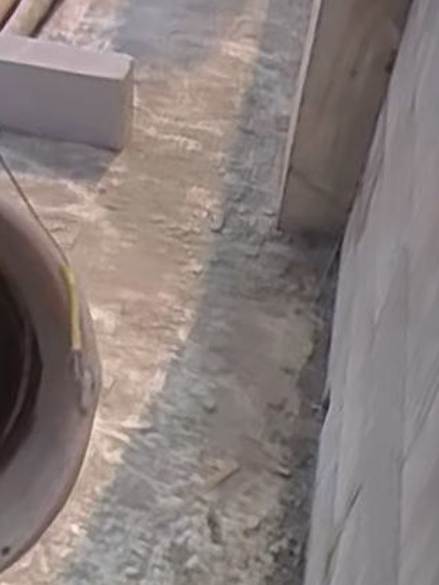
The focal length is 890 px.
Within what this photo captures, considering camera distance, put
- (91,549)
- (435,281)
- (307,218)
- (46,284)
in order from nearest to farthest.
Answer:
(46,284)
(435,281)
(91,549)
(307,218)

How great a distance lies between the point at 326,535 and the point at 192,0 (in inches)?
60.79

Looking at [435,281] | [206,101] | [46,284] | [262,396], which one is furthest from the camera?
[206,101]

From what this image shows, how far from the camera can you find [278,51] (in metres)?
2.18

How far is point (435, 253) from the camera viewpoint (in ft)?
2.80

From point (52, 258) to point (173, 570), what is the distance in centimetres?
91.0

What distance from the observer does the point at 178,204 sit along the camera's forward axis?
6.073 ft

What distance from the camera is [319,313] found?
173.2 centimetres

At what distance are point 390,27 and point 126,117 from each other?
64.8 centimetres

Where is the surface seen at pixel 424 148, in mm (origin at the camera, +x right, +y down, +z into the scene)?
(235, -167, 1047)

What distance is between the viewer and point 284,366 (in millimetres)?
1645

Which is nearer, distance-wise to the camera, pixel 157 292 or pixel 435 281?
pixel 435 281

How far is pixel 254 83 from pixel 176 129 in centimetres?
25.5

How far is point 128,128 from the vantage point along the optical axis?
74.95 inches

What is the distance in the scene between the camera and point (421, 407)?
78.3 cm

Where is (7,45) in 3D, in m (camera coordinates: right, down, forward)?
(-0.439, -0.513, 1.798)

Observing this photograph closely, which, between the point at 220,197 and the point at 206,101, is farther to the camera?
the point at 206,101

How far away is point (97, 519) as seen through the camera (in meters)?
1.41

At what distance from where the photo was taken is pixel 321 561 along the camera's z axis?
1.18m

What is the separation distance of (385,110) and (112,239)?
59.8 cm

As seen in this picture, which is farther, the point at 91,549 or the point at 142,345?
the point at 142,345

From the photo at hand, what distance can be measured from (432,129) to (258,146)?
0.97 meters

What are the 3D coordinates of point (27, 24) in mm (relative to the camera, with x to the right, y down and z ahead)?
(-470, -658, 2125)
